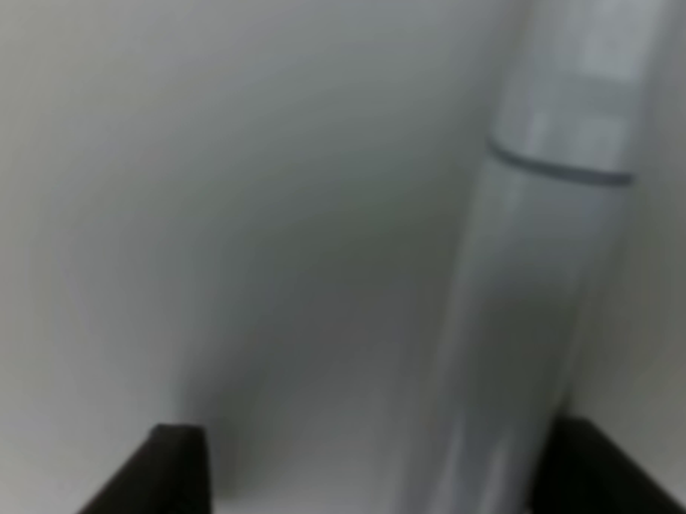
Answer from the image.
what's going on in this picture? it's a blurry close-up of a pale, tube-like object with a thin dark line around it, against a plain greyish surface, with bits of the gripper showing at the bottom.
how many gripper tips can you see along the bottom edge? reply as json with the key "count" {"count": 2}
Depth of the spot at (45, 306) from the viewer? around 11.2 cm
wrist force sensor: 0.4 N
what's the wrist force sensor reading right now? 0.4 N
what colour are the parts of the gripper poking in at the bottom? they're black.
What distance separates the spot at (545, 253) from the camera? around 10.5 cm
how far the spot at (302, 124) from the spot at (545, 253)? around 3.2 cm
